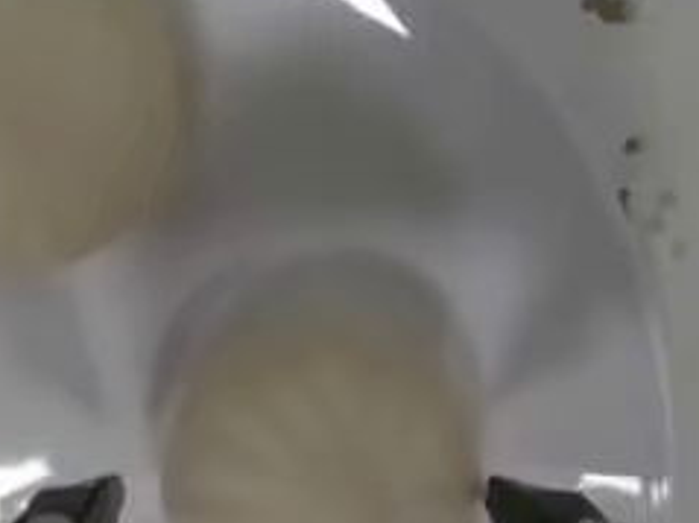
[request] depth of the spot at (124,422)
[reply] 251 mm
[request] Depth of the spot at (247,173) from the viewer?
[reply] 246 mm
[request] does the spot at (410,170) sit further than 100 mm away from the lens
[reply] Yes
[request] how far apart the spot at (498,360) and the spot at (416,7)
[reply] 95 mm
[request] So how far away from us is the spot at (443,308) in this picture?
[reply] 257 mm
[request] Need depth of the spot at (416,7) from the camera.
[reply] 247 mm
